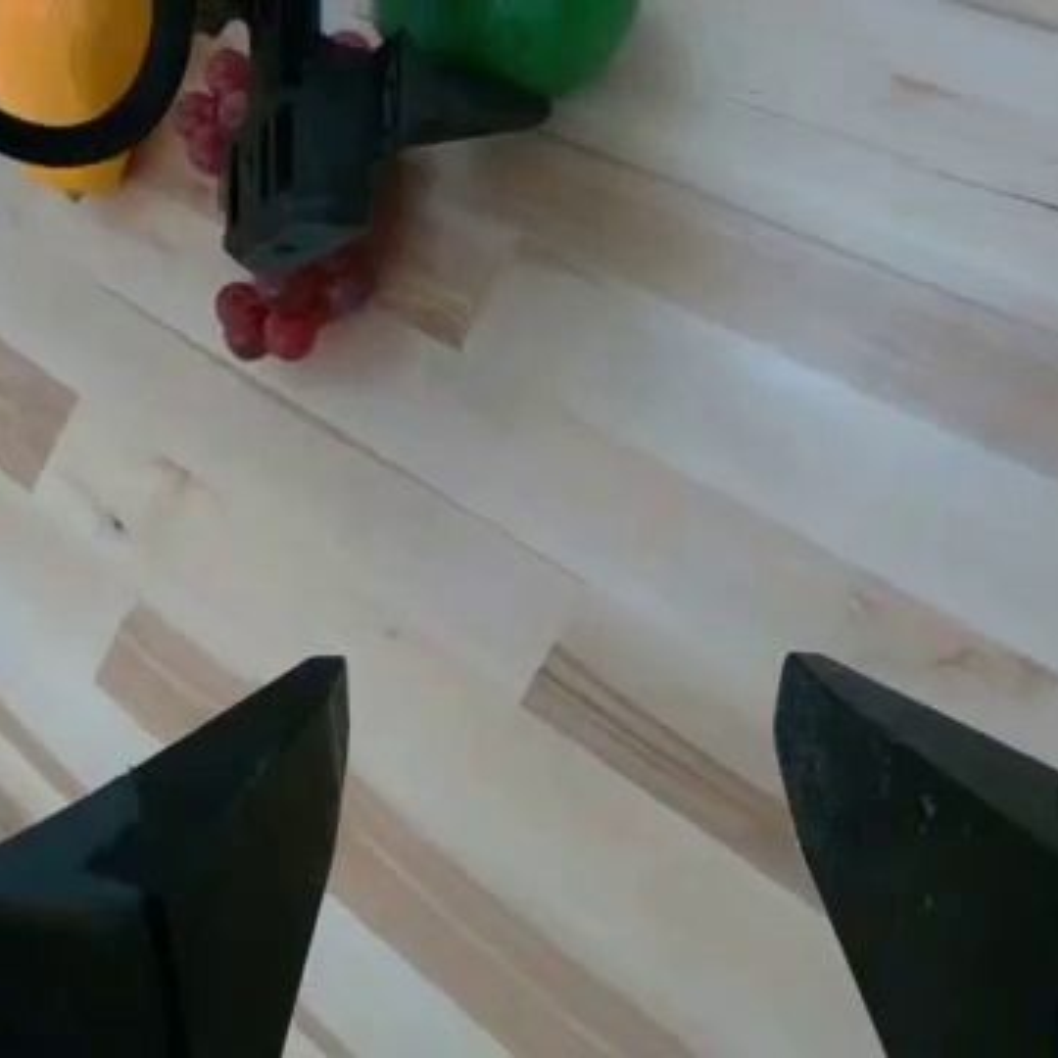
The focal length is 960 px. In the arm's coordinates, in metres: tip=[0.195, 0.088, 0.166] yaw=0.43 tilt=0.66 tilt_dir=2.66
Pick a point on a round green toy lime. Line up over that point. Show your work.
Round green toy lime: at (556, 60)
Spot straight below the gripper: (797, 688)
Gap right in the picture: about -0.049 m
Gap up in the picture: about 0.174 m
Picture right, in the arm's axes = (cos(yaw), sin(yaw)) = (cos(0.43), sin(0.43)) = (0.909, 0.417)
Picture up, in the arm's axes = (-sin(yaw), cos(yaw)) = (-0.417, 0.909)
Move = gap right * picture right + gap up * picture up = -0.049 * (0.909, 0.417) + 0.174 * (-0.417, 0.909) = (-0.117, 0.138) m
New position = tip + move = (0.195, 0.088) + (-0.117, 0.138) = (0.078, 0.226) m
Length of the move = sqrt((-0.117)^2 + 0.138^2) = 0.181 m
Already lined up (within 0.02 m)? 0.181 >= 0.02, so no
